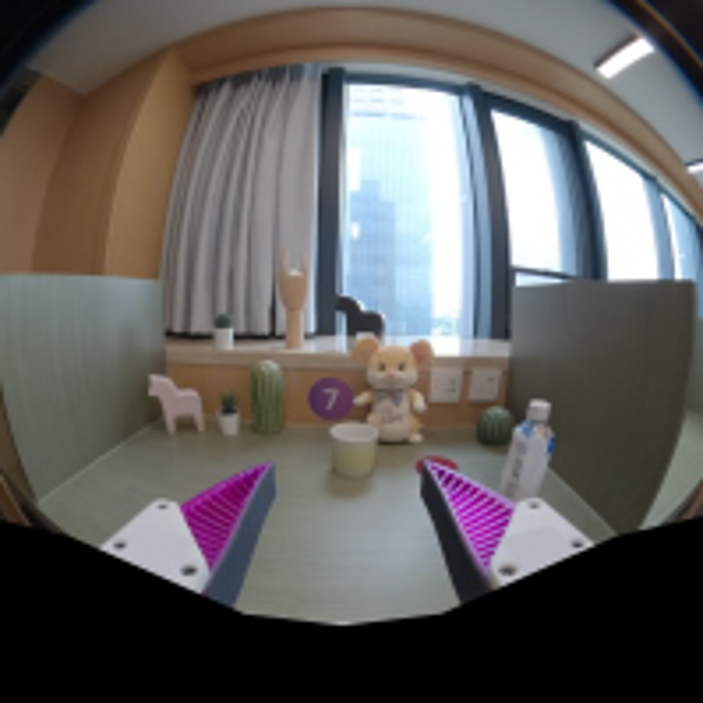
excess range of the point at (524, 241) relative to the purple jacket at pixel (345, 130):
Not in frame.
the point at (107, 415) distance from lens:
536 mm.
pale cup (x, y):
(355, 450)
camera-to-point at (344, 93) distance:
1159 mm.
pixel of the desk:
(337, 552)
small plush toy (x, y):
(393, 383)
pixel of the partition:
(602, 358)
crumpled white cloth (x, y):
Not in the image.
